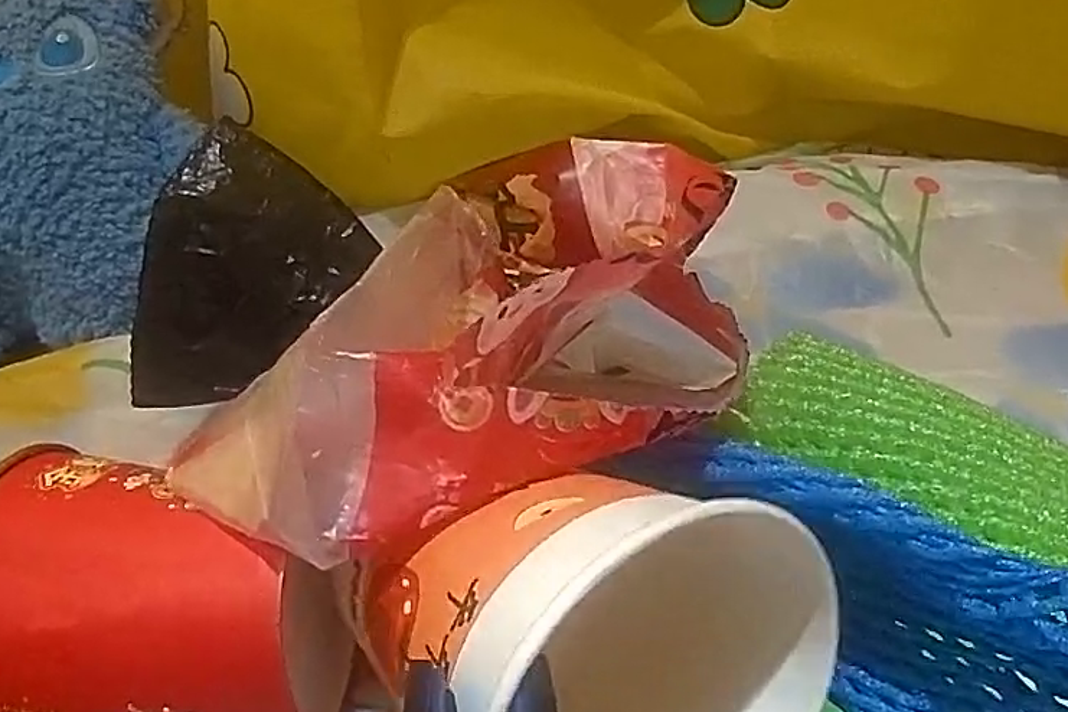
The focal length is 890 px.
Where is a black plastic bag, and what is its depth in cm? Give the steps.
Location: (251, 245)
Edge pixels: (131, 372), (311, 176)
Size in pixels = √((311 - 131)² + (372 - 176)²) = 266 px
Actual size ≈ 8.2 cm
Depth = focal length · actual size / size in pixels = 890 · 8.2 / 266 = 27.4 cm
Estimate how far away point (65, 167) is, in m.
0.336
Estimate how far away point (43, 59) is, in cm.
33.8
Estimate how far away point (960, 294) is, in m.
0.290
